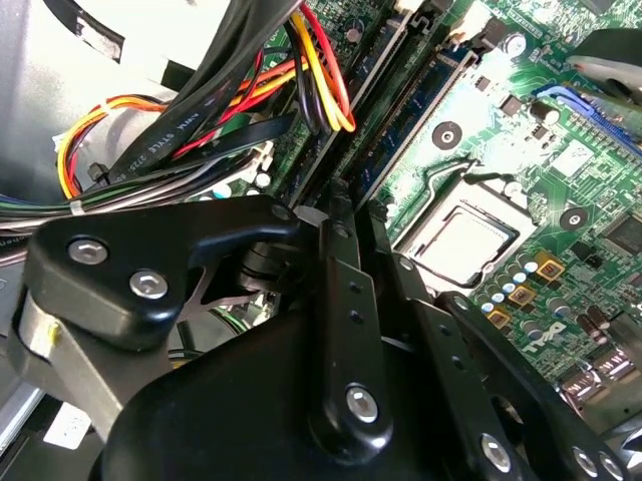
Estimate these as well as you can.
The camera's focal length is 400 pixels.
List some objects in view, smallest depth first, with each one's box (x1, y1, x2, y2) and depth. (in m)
- black cable bundle: [109, 0, 302, 182]; 0.082 m
- yellow and red wire: [57, 5, 356, 198]; 0.092 m
- green motherboard: [223, 0, 389, 193]; 0.137 m
- green motherboard: [377, 0, 642, 381]; 0.171 m

